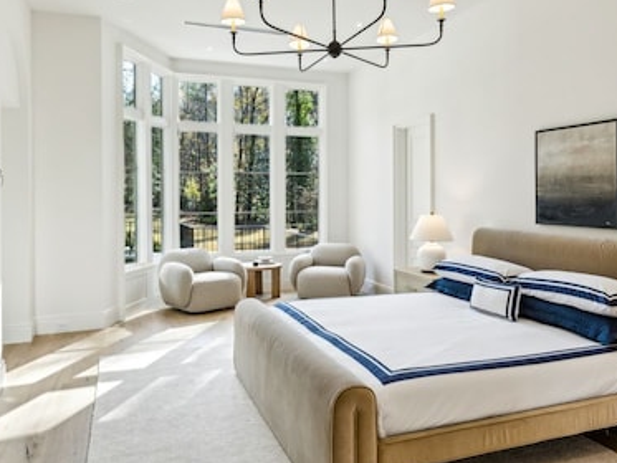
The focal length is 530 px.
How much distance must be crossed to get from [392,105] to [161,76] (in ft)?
9.68

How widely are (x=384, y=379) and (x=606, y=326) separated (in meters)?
1.38

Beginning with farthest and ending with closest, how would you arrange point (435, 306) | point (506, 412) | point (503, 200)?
point (503, 200)
point (435, 306)
point (506, 412)

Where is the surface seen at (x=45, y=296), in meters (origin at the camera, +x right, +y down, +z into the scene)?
(-2.53, 0.62, 5.24)

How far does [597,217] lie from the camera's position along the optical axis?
352 cm

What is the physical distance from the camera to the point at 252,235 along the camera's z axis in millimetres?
7336

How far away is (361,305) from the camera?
3789 mm

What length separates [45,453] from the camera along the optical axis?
2.91 m

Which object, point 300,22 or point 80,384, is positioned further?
point 300,22

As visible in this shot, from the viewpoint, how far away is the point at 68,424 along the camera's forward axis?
3.25m

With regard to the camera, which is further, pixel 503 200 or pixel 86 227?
pixel 86 227

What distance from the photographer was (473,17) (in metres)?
4.66

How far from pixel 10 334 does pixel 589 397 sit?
185 inches

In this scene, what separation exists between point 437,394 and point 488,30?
134 inches

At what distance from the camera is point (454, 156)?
5.07 metres

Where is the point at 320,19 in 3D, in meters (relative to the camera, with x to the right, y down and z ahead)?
(0.12, -2.07, 5.03)

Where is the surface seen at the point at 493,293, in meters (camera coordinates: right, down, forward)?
(1.22, 0.40, 3.47)

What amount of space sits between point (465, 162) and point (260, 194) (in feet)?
10.6

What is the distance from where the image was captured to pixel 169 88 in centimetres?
671

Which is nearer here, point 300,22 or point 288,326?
point 288,326

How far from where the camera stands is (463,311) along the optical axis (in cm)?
359

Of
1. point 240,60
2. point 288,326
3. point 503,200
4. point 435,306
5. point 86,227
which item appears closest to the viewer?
point 288,326

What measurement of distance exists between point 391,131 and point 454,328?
11.6ft
